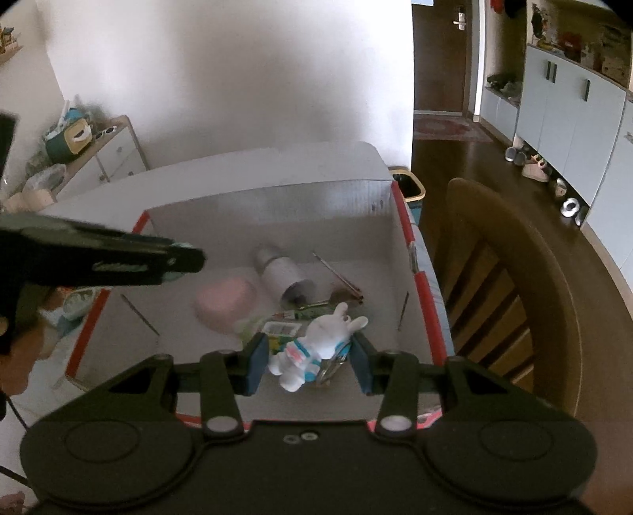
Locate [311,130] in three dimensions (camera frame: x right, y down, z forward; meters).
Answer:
(0.012, -0.559, 1.090)

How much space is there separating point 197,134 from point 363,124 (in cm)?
67.9

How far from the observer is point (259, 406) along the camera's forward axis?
0.769ft

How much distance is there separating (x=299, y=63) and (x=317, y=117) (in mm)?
233

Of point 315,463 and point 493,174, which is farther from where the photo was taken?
point 493,174

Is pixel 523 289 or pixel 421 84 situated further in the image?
pixel 421 84

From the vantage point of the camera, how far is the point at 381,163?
18.45 inches

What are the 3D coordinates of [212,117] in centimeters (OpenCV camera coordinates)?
(-38.2, -60.9, 102.1)

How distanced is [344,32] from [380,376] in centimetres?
111.6

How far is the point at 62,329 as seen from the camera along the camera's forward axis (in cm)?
31.7

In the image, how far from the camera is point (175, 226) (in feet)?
0.957

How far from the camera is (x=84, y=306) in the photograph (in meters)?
0.320

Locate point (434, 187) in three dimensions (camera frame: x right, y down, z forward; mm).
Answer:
(741, -489, 1580)

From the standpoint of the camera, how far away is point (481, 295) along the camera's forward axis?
1.311 feet

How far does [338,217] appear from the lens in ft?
0.933

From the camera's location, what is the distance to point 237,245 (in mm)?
312

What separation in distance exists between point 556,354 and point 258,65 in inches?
45.14

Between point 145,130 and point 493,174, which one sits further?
point 493,174

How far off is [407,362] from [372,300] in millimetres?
204

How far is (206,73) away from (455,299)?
1090 millimetres

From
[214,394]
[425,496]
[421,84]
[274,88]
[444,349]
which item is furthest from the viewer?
[421,84]

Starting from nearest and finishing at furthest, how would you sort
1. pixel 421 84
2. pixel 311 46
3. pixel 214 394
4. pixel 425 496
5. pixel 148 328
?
pixel 425 496, pixel 214 394, pixel 148 328, pixel 311 46, pixel 421 84

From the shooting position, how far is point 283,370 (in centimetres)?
12.7
